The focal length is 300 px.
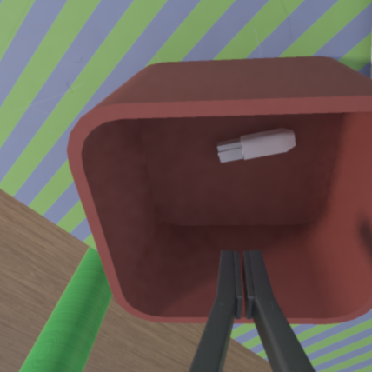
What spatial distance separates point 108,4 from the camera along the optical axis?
0.538 ft

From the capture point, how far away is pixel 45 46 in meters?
0.180

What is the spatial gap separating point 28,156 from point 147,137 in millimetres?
89

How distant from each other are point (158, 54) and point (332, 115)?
11.1 centimetres

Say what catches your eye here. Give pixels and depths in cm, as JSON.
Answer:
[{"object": "plug", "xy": [256, 145], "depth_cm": 17.8}, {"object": "bin", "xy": [270, 204], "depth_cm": 21.5}]

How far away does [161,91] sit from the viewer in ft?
0.381

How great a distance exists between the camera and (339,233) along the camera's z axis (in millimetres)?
183

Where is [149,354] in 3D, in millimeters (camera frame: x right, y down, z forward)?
(-252, 1181, 2109)

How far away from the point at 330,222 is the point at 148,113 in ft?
0.511

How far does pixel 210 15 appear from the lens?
159mm

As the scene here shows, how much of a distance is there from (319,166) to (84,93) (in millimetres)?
160

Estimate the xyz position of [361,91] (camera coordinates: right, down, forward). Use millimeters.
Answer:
(60, -33, 97)

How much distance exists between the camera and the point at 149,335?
1983 mm

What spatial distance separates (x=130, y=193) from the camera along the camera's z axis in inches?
6.96

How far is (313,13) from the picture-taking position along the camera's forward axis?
15.2cm
